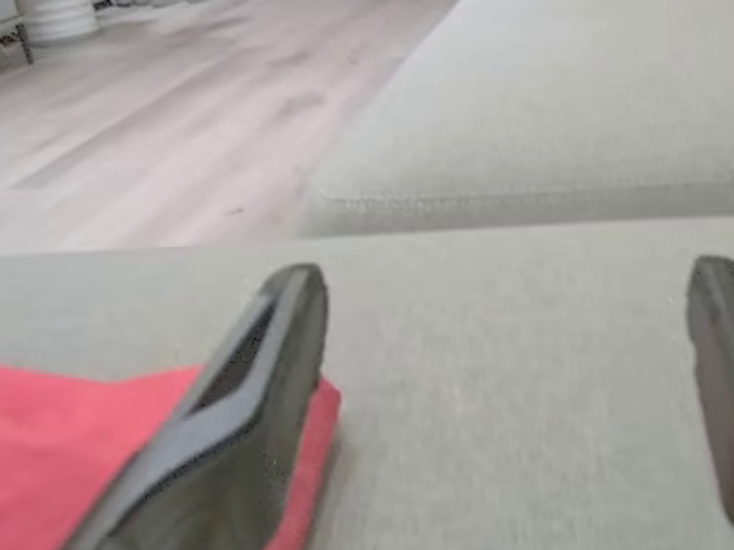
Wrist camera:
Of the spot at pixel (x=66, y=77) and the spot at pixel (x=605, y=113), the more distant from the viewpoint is the spot at pixel (x=66, y=77).
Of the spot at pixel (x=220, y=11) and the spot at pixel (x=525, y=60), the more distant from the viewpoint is the spot at pixel (x=220, y=11).
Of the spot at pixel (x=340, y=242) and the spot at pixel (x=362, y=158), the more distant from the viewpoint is the spot at pixel (x=362, y=158).
